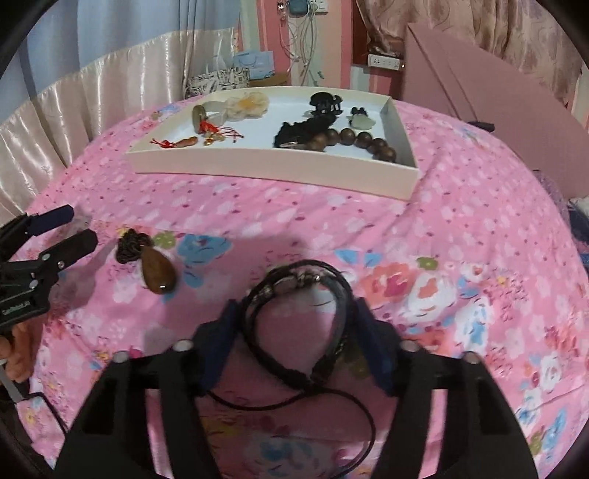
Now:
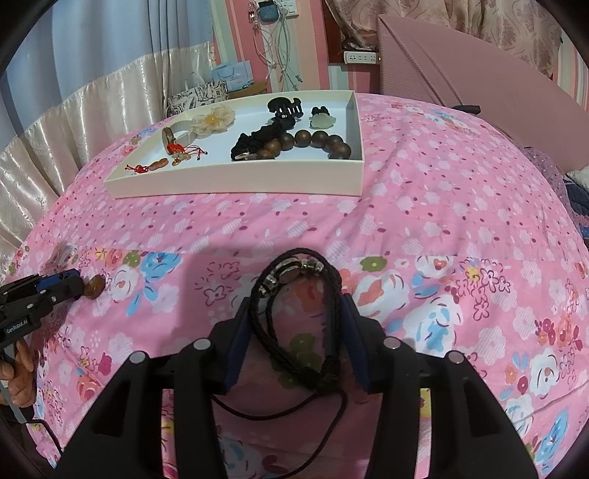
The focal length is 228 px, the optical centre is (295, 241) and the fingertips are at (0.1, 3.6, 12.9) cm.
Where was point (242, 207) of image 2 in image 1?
[294, 196]
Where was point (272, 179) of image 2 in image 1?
[328, 172]
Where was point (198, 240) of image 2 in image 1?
[249, 225]
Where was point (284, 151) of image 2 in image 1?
[329, 146]
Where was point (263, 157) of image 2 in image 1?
[312, 148]
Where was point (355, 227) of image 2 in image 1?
[409, 228]
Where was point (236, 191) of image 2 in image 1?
[285, 180]
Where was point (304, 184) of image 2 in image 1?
[358, 182]
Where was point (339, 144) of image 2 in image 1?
[387, 148]
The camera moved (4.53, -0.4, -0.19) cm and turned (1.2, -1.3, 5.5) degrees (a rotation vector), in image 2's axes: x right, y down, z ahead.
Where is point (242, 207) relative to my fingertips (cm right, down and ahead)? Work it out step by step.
In image 1: (294, 196)
Lens distortion: small
Corrected for the turn = (294, 196) rotated by (-1.2, 1.3, -5.5) degrees = (295, 201)
Parallax in x = 295 − 242 = 53 px
Pixels from centre = 295 − 295 = 0 px
Depth = (focal length × move right − pixels from centre × move ahead) ÷ parallax = (228 × 4.53 − 0 × (-0.19)) ÷ 53 = (1032.84 − 0) ÷ 53 = 1032.84 ÷ 53 = 19.5 cm
Right of the camera = (x − centre x) × depth ÷ focal length = (242 − 295) × 19.5 ÷ 228 = -4.5 cm
Down from the camera = (y − centre y) × depth ÷ focal length = (207 − 241) × 19.5 ÷ 228 = -2.9 cm
Offset = (right, down, depth) − fingertips = (-4.5, -2.9, 19.5) − (0.1, 3.6, 12.9) = (-4.6, -6.5, 6.6) cm
Between the fingers? no
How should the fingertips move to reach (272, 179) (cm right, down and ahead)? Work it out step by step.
In image 1: (328, 172)
Lens distortion: small
Corrected for the turn = (328, 172) rotated by (-1.2, 1.3, -5.5) degrees = (327, 174)
Parallax in x = 327 − 272 = 55 px
Pixels from centre = 327 − 295 = 32 px
Depth = (focal length × move right − pixels from centre × move ahead) ÷ parallax = (228 × 4.53 − 32 × (-0.19)) ÷ 55 = (1032.84 − (-6.08)) ÷ 55 = 1038.92 ÷ 55 = 18.9 cm
Right of the camera ≈ -2.0 cm
Down from the camera ≈ -5.3 cm
Offset = (right, down, depth) − fingertips = (-2.0, -5.3, 18.9) − (0.1, 3.6, 12.9) = (-2.1, -8.9, 6.0) cm
Between the fingers? no
